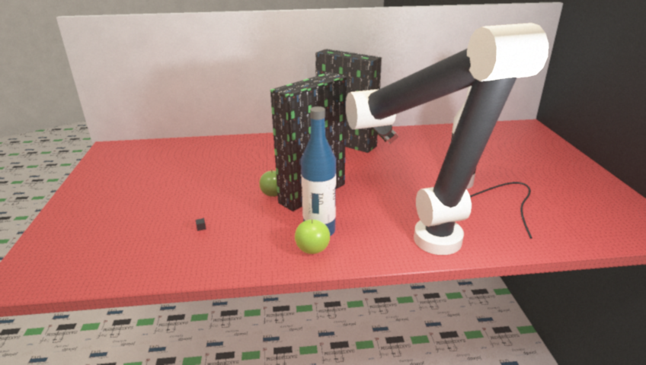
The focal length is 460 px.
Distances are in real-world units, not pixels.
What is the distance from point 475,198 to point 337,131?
15.94 inches

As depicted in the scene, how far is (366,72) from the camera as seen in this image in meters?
1.318

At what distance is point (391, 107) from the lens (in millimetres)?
912

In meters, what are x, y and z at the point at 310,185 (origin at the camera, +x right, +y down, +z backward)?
(-0.027, 0.006, -0.984)

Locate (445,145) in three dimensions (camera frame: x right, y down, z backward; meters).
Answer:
(0.397, -0.120, -1.481)

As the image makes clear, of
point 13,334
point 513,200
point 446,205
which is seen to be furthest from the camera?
point 13,334

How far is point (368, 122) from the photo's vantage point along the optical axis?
0.976 m

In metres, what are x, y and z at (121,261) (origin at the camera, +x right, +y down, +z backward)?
(-0.435, 0.172, -0.985)

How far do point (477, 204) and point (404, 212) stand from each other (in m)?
0.193

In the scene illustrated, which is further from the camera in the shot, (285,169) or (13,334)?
(13,334)

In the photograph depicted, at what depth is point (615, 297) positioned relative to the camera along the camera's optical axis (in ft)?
4.323

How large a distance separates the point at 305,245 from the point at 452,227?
1.057 feet

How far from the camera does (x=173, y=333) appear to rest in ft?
5.806

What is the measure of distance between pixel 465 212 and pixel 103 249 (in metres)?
0.801

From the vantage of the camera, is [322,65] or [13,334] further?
[13,334]

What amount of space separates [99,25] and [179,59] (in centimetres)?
24.2

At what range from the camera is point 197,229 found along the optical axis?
107.7cm

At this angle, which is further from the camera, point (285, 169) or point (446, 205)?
point (285, 169)

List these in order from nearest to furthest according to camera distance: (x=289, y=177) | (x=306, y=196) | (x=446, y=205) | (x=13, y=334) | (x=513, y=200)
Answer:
1. (x=446, y=205)
2. (x=306, y=196)
3. (x=289, y=177)
4. (x=513, y=200)
5. (x=13, y=334)

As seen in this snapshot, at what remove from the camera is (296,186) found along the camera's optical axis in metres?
1.125

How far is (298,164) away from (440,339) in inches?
40.61

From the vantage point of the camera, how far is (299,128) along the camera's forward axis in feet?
3.485

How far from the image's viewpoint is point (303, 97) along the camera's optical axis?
3.398ft
